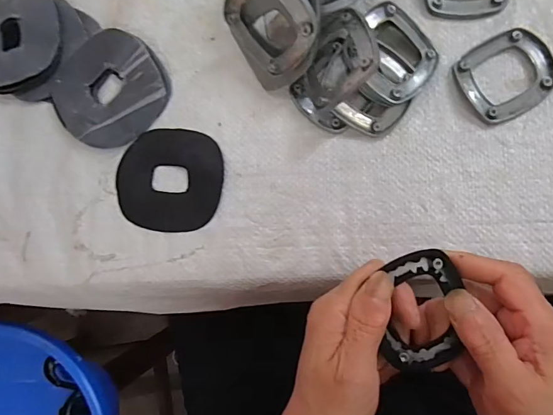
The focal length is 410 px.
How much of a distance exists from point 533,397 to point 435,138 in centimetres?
17.1

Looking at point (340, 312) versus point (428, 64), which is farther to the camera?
point (428, 64)

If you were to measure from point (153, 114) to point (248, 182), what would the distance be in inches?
3.61

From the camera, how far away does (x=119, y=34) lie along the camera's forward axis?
0.33m

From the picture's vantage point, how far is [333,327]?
21.5cm

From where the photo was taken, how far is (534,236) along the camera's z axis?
26.5 cm

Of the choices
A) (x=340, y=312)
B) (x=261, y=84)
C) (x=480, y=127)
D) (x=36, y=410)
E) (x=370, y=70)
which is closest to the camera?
(x=340, y=312)

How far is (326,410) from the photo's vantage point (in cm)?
20.4

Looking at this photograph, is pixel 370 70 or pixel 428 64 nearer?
pixel 370 70

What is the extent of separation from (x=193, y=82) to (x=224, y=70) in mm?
25

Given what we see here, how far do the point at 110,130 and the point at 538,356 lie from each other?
1.040 ft

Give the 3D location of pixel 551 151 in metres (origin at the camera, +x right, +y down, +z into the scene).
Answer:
(0.188, -0.038, 0.270)

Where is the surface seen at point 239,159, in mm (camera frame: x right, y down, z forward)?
(-26, -35, 310)

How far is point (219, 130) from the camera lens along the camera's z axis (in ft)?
1.04

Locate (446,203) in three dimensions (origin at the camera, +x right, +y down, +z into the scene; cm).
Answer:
(11.8, -0.3, 27.8)

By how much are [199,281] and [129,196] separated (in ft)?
0.28

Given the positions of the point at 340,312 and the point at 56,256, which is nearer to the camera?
the point at 340,312

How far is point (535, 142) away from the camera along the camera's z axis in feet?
0.90

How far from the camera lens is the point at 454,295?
8.60 inches

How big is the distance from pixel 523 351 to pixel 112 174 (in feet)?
0.98

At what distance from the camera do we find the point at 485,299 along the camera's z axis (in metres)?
0.23

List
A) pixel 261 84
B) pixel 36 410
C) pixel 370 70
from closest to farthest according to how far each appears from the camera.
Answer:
pixel 370 70 < pixel 261 84 < pixel 36 410

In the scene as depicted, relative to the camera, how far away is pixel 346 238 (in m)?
0.29
